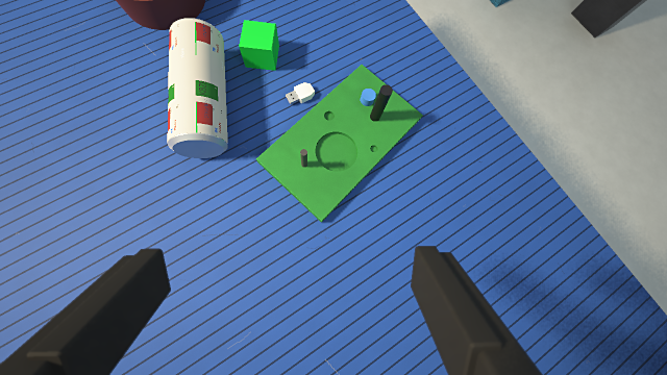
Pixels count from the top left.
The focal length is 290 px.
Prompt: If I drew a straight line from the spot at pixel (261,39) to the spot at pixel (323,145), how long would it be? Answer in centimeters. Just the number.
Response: 13.1

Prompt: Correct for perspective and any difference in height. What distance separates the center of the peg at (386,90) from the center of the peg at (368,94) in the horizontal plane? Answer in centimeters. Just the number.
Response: 2.2

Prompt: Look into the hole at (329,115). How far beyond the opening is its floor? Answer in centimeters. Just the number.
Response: 0.4

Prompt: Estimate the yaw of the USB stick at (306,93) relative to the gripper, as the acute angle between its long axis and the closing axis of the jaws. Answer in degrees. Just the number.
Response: 29

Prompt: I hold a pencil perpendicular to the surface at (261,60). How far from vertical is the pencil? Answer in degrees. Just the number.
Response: 90

